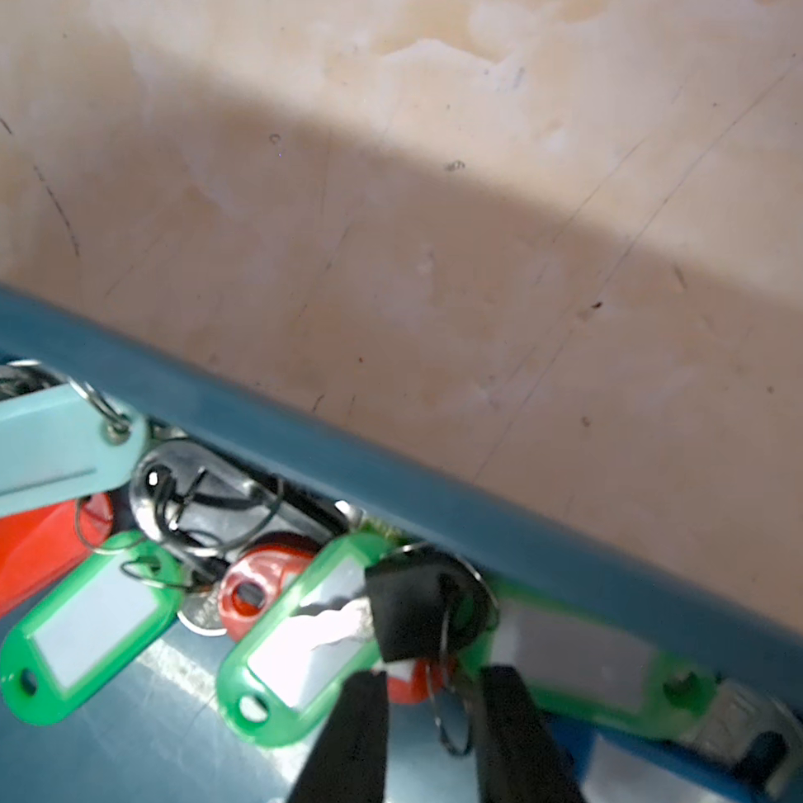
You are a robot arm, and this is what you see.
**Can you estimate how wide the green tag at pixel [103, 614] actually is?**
2.2 cm

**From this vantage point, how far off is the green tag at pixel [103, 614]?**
11.8 cm

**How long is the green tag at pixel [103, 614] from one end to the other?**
4.9 cm

